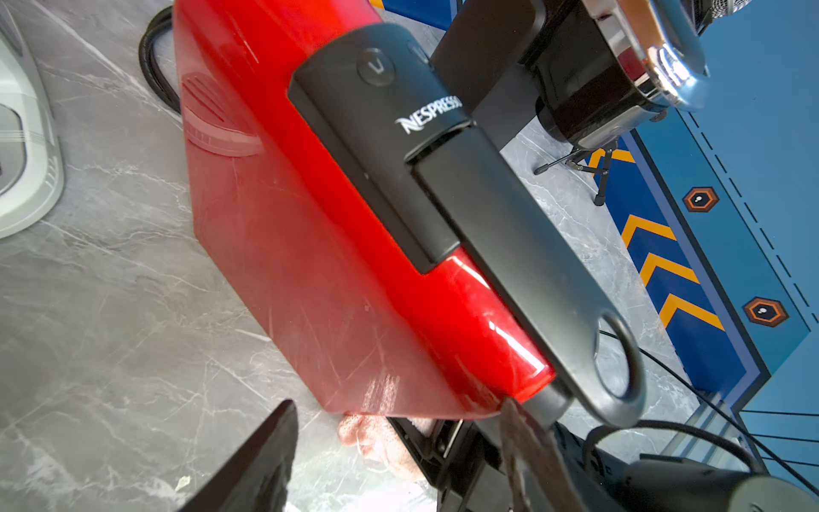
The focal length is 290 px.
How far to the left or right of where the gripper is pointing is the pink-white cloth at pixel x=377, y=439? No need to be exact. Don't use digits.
Left two centimetres.
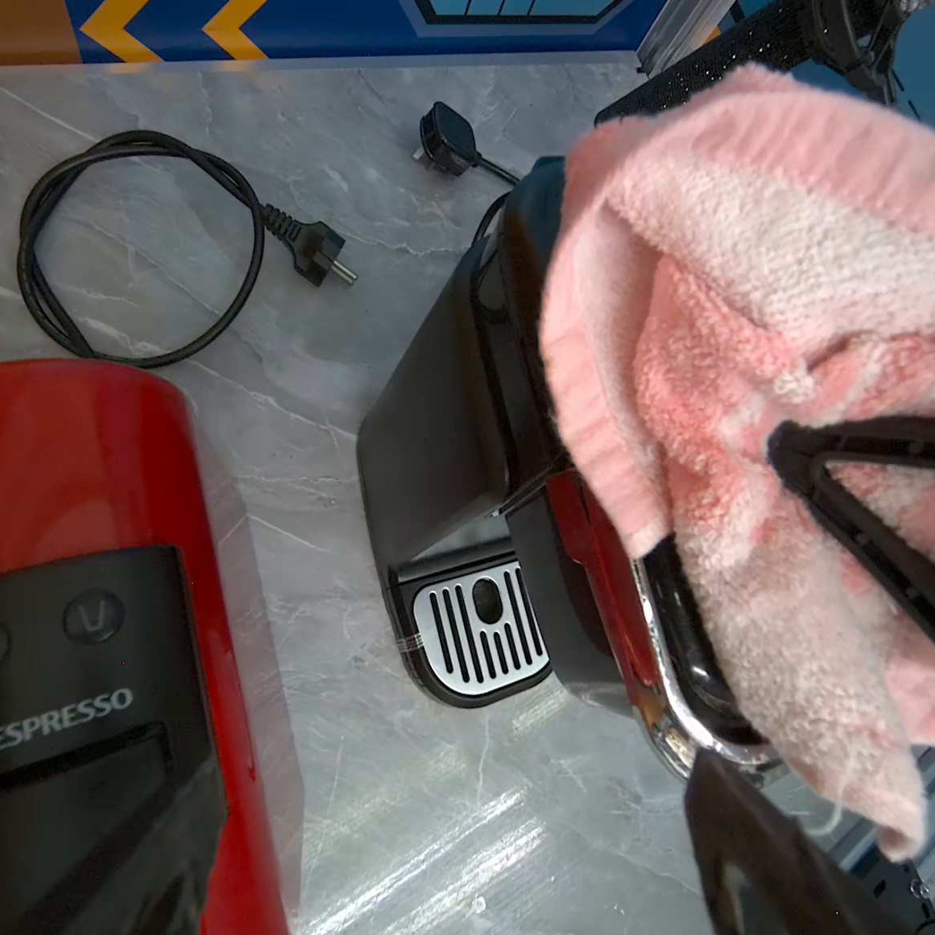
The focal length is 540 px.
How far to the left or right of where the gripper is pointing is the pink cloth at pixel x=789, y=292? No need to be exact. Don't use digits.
Right seven centimetres.
